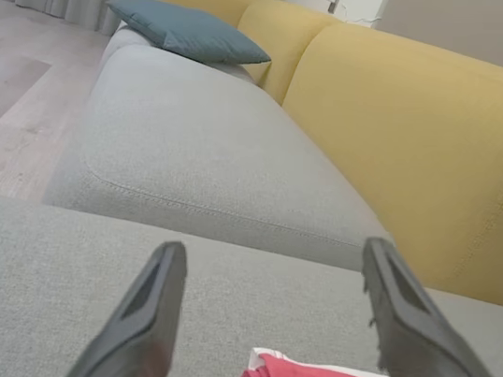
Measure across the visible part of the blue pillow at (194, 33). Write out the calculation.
Real span: about 65.3 cm
Edge pixels: (108, 3), (269, 60)
Span in pixels = sqrt((269 - 108)^2 + (60 - 3)^2) = 171 px
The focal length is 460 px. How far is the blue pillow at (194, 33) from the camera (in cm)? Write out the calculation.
Distance from the camera = focal length * real span / span in pixels = 460 * 65.3 / 171 = 175.7 cm
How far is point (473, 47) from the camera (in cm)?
129.2
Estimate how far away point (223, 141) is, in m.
0.80
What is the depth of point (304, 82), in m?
1.54
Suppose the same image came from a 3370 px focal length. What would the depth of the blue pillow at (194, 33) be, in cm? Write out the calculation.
Distance from the camera = focal length * real span / span in pixels = 3370 * 65.3 / 171 = 1286.9 cm
